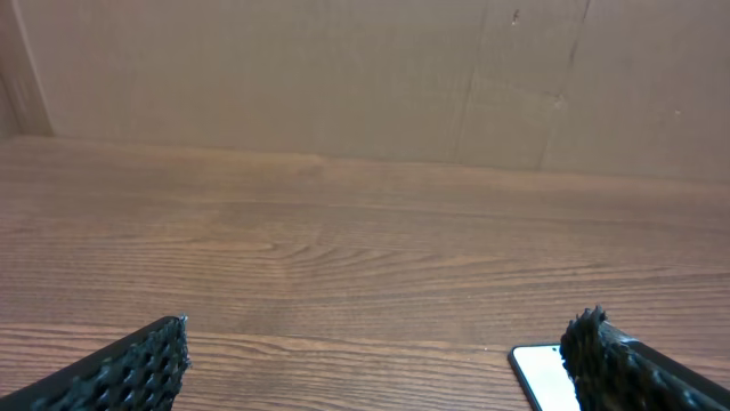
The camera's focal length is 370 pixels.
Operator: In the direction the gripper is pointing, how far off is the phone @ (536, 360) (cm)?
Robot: 13.4
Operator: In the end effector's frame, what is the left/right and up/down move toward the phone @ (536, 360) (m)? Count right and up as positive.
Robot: [+0.133, -0.161]
